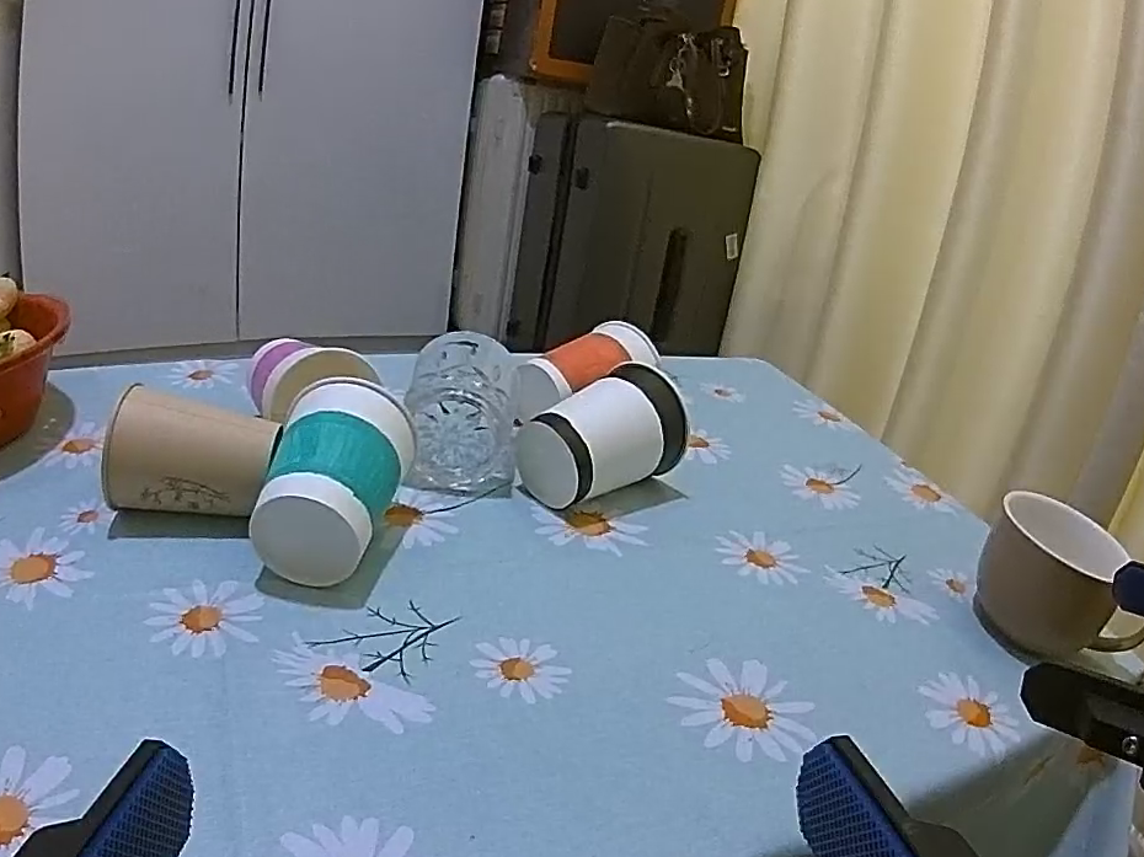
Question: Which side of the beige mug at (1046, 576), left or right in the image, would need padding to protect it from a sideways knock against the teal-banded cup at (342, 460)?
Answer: left

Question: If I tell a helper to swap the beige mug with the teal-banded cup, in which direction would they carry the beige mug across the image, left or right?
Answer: left

